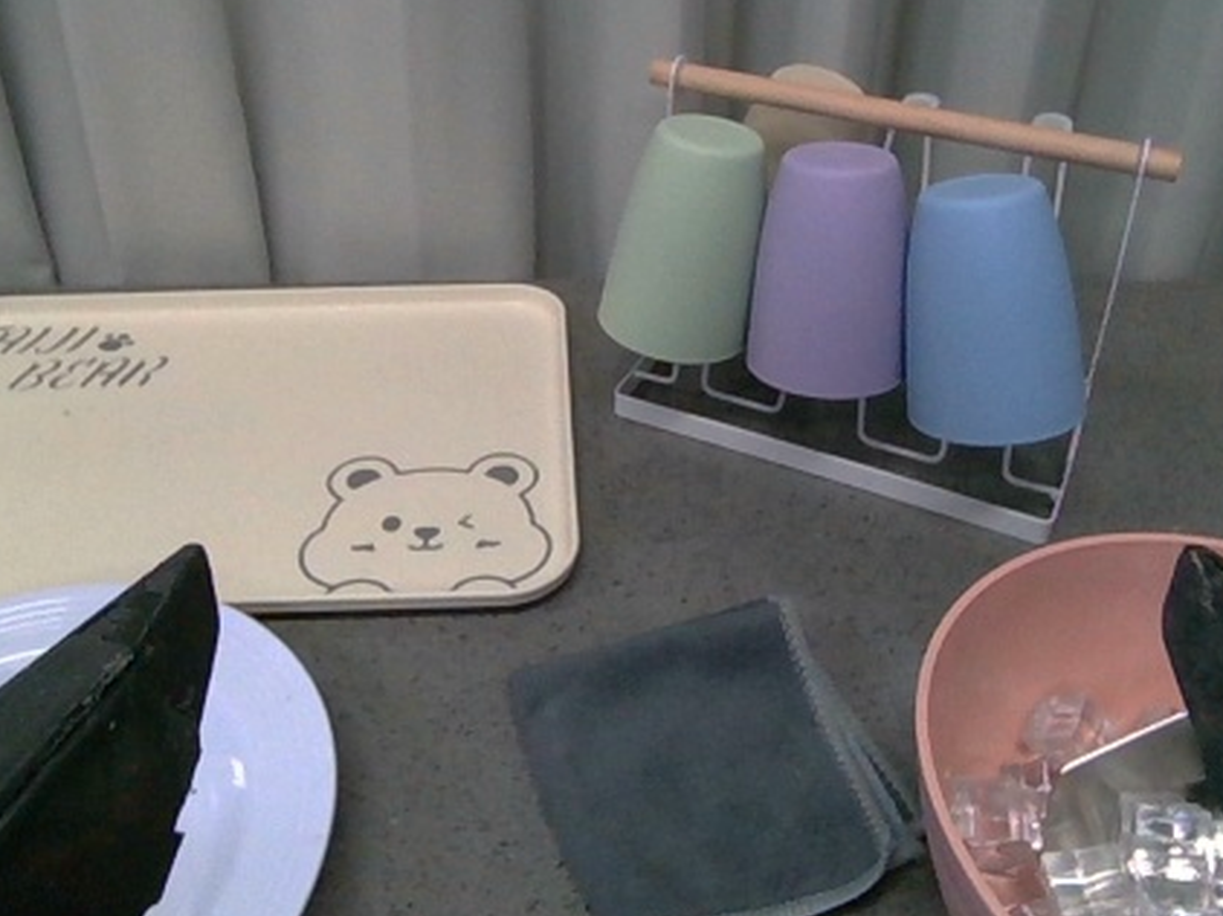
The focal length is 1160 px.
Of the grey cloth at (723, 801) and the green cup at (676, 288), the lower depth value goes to the grey cloth.
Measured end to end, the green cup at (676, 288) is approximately 124 millimetres.
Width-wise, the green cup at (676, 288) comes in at 69 millimetres.
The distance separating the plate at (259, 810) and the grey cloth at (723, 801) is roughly 162 millimetres.
